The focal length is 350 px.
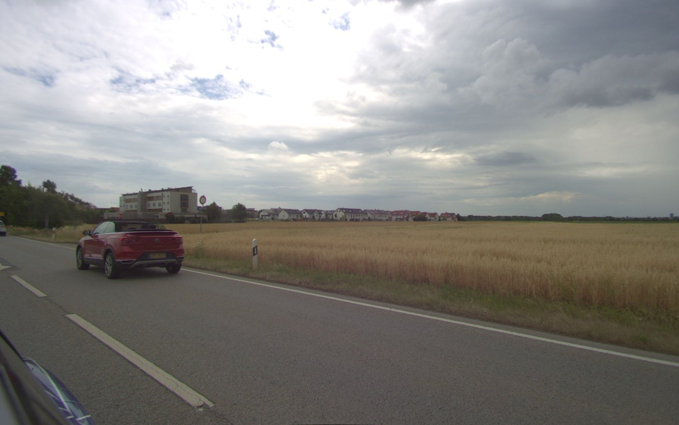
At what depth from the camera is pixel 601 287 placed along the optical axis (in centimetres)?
587

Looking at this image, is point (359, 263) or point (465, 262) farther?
point (359, 263)

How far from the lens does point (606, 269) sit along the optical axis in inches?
233

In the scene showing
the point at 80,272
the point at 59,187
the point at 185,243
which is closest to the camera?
the point at 185,243

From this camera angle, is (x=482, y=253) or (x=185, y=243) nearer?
(x=185, y=243)

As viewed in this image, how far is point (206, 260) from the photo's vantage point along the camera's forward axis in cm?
856

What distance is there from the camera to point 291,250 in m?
11.7

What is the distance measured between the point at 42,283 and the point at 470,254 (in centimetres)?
1034

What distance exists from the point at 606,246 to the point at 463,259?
4.44 m

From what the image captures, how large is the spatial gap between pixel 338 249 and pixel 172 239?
200 inches

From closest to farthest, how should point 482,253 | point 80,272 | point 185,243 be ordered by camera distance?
point 185,243 < point 482,253 < point 80,272

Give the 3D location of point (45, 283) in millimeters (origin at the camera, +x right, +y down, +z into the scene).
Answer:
(-6800, 1649, 8311)

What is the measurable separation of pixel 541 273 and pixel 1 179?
89.8 meters

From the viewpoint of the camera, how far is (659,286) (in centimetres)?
542

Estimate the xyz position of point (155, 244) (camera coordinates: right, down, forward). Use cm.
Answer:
(-394, 70, 776)

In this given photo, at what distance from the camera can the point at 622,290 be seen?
18.9ft

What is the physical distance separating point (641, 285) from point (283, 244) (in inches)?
422

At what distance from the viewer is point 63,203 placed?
113 ft

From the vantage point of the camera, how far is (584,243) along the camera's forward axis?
35.5 feet

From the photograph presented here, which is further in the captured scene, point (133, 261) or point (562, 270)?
point (133, 261)

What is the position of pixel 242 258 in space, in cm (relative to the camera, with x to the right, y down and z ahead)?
(-335, 168, 1284)

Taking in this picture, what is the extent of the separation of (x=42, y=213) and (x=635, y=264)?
4272 centimetres

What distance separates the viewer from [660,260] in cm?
679
